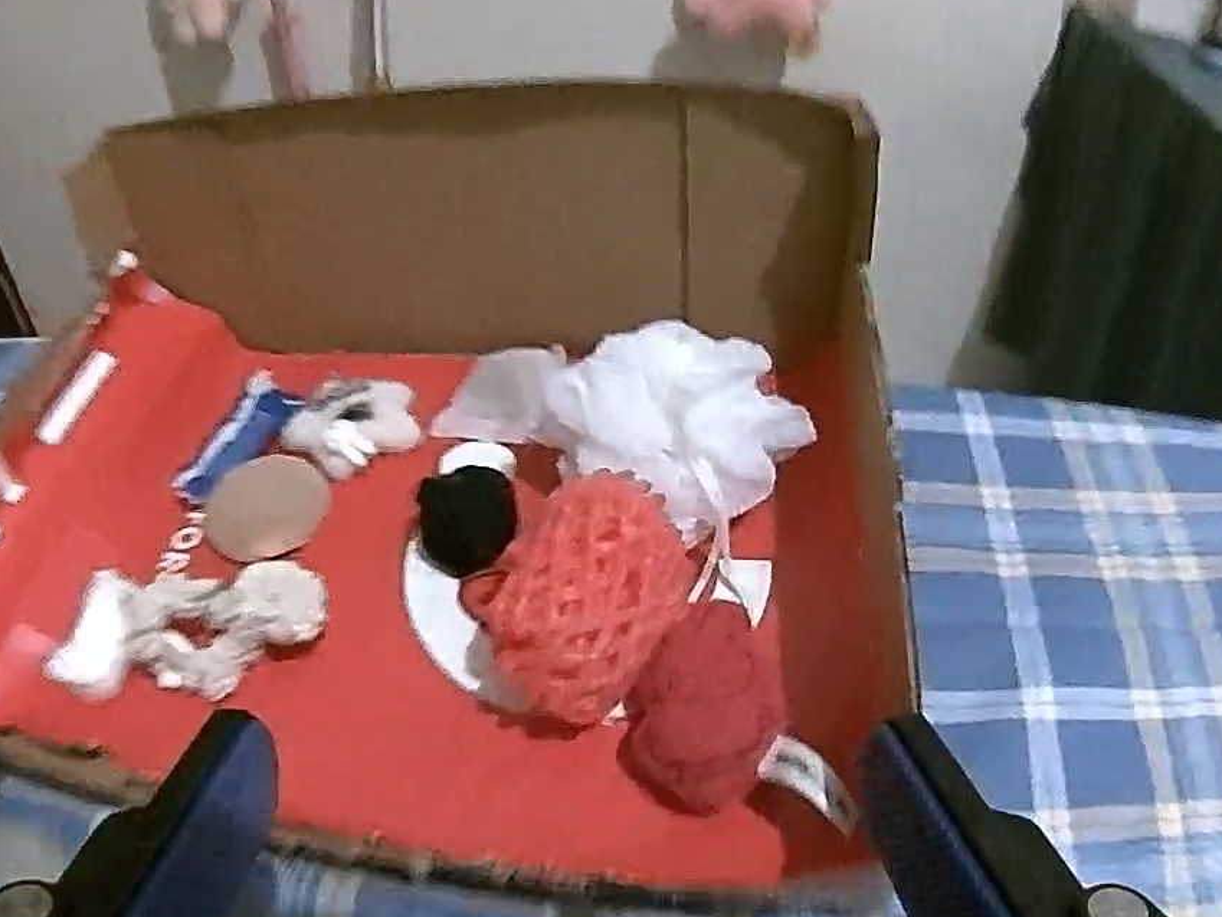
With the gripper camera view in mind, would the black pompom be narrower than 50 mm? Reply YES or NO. YES
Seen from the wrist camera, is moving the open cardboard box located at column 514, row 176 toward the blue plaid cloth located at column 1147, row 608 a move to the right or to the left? right
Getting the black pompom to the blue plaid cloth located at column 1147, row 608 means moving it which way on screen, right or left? right
